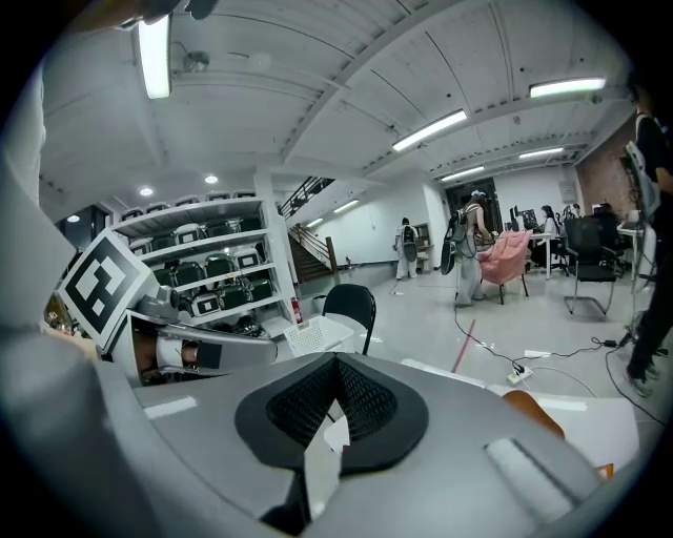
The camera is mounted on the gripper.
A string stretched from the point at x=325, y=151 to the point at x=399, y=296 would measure 9.8ft.
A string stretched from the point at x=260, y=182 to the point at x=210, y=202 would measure 3.3ft.
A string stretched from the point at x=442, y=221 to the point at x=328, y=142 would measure 13.0ft.
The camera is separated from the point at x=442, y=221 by 13.9ft.
